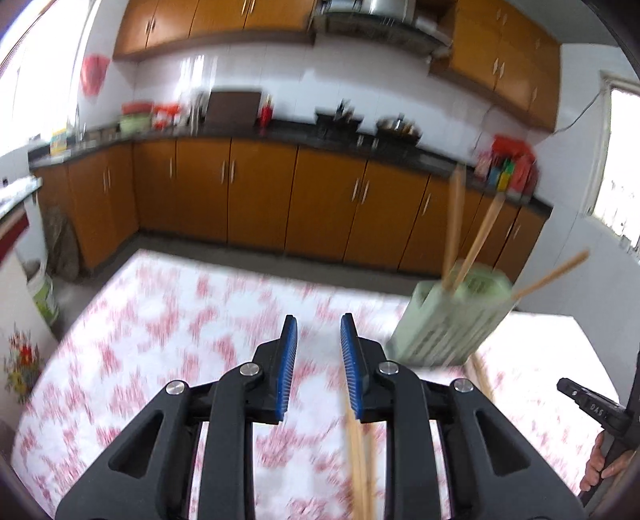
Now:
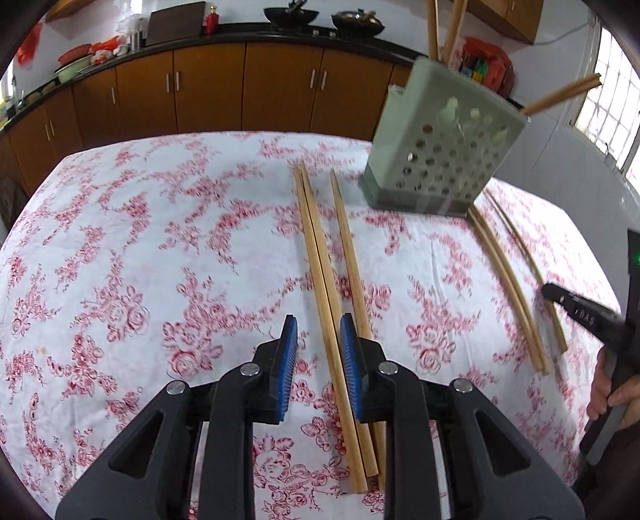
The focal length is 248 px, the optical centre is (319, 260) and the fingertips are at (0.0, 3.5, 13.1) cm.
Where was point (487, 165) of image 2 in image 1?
[482, 334]
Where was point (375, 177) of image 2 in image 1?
[398, 348]
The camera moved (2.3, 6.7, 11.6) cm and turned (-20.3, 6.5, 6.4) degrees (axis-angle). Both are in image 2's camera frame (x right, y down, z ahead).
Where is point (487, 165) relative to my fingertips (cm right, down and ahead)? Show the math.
Match in image 1: (482, 334)
Lens distortion: too large to triangulate
Depth by eye ≈ 18.8 cm
Right of the camera ≈ 16.5 cm
Down from the camera ≈ -9.2 cm
From the fingertips = (right, down, depth) - fingertips = (16.5, -9.2, 18.8) - (0.0, 3.5, 13.1) = (16.5, -12.7, 5.7) cm
Between the fingers? no
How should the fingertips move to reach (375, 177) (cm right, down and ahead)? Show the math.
Match in image 1: (398, 348)
Lens distortion: too large to triangulate
Depth by eye ≈ 21.3 cm
Right of the camera ≈ 5.2 cm
Down from the camera ≈ -7.5 cm
From the fingertips = (right, down, depth) - fingertips = (5.2, -7.5, 21.3) - (0.0, 3.5, 13.1) = (5.2, -11.0, 8.2) cm
Between the fingers? no
